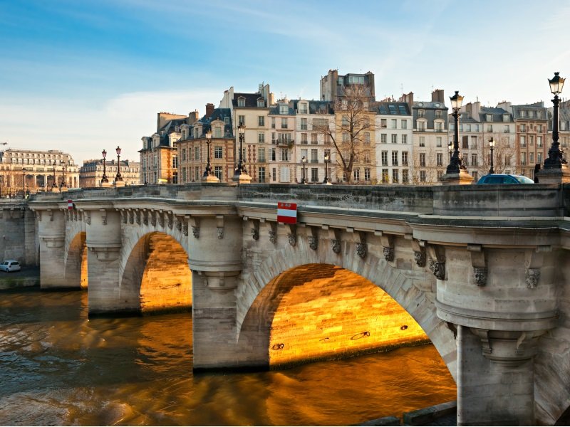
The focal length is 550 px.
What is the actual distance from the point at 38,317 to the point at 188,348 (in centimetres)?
1432

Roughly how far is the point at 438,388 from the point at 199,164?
4998 centimetres

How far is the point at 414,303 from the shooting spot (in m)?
13.0

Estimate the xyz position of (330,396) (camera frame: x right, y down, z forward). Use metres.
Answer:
(1.78, 7.18, 21.69)

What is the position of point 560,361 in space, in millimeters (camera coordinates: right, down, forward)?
(4958, 2662, 9945)

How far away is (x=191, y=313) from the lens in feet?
124

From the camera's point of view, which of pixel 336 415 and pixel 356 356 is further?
pixel 356 356

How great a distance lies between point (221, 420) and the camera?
1991 cm

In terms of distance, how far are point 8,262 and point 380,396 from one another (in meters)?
44.8

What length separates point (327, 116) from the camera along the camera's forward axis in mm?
65562

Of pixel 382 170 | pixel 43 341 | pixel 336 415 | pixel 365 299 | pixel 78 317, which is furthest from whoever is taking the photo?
pixel 382 170

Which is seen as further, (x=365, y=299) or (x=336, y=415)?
(x=365, y=299)

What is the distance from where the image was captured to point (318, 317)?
2483 cm

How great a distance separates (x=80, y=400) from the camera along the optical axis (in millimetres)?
22547

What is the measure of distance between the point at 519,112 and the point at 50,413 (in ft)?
220

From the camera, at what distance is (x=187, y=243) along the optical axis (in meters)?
26.0

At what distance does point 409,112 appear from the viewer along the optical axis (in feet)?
226

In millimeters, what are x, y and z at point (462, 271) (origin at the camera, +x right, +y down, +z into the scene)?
(3363, 1103, 10492)

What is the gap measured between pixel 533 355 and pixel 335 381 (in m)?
13.8

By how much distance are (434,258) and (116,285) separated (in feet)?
95.9

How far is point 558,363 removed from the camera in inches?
393

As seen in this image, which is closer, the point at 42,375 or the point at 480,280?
the point at 480,280

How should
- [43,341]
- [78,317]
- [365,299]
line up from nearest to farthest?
[365,299]
[43,341]
[78,317]
